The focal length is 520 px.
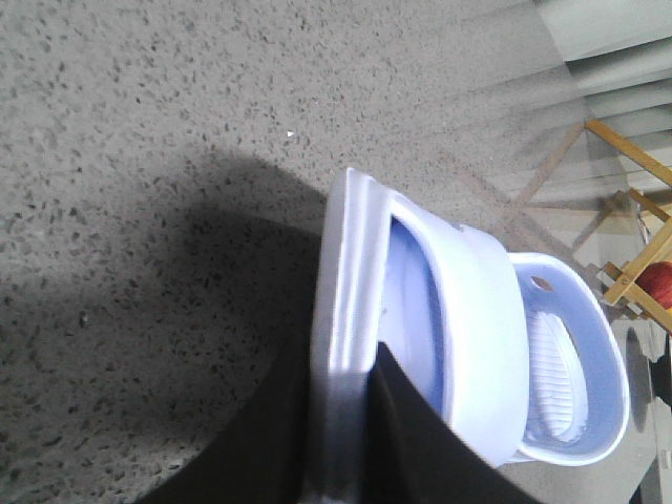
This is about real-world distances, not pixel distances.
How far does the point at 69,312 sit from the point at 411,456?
0.103 m

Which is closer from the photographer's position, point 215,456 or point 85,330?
point 215,456

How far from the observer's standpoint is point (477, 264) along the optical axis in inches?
6.75

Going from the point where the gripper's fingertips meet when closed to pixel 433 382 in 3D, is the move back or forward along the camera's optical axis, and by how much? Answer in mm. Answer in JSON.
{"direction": "forward", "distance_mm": 42}

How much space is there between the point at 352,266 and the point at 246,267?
0.094m

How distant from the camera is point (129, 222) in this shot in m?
0.153

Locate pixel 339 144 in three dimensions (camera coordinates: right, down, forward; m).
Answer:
(0.001, -0.042, 0.248)

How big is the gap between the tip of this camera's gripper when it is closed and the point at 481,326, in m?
0.060

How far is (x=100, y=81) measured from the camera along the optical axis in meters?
0.150

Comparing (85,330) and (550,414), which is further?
(550,414)

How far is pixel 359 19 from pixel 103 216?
18.5 cm

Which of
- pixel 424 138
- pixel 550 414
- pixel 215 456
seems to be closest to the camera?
pixel 215 456

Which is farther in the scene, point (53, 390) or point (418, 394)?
point (53, 390)

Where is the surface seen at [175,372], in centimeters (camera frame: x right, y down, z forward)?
(-5.0, 4.3, 16.0)

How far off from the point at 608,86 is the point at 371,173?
30.15 inches

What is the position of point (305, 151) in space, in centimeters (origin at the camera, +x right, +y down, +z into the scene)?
(-1.4, -3.5, 22.5)

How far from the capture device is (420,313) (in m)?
0.167

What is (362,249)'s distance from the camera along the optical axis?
10.4 cm

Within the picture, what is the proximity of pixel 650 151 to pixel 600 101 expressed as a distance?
254 millimetres

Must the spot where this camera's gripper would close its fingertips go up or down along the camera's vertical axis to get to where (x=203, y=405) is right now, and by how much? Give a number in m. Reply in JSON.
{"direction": "down", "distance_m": 0.023}

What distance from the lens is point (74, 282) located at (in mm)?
138

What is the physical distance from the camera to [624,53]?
31.30 inches

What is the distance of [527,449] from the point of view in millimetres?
205

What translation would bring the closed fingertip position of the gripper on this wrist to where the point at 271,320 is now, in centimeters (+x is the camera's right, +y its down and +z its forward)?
(-2.5, 0.1, 8.1)

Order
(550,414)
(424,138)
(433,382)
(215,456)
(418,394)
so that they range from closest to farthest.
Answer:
1. (215,456)
2. (418,394)
3. (433,382)
4. (550,414)
5. (424,138)

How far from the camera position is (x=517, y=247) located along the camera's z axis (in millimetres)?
471

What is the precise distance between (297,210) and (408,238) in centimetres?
6.3
